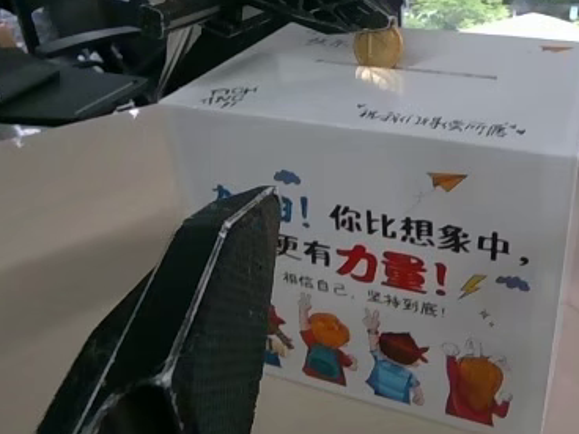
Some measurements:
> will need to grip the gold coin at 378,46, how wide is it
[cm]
2.3 cm.
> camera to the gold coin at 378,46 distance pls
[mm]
268 mm.
